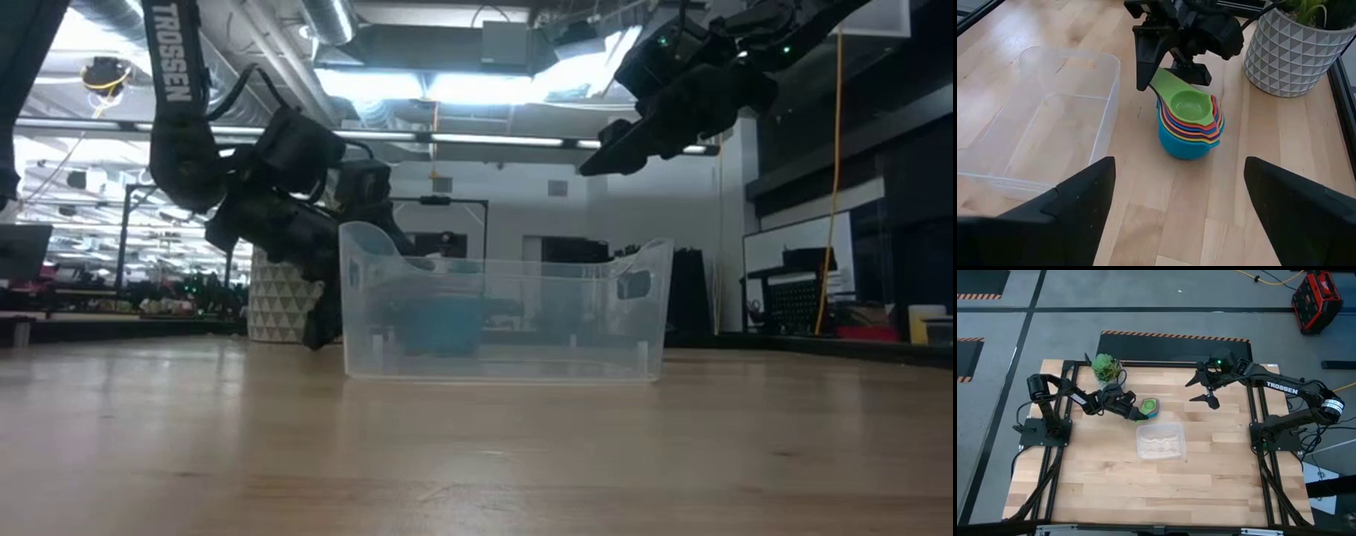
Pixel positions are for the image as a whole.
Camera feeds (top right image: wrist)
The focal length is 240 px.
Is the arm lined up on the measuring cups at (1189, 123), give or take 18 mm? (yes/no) no
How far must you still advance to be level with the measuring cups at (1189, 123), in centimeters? 17.5 cm
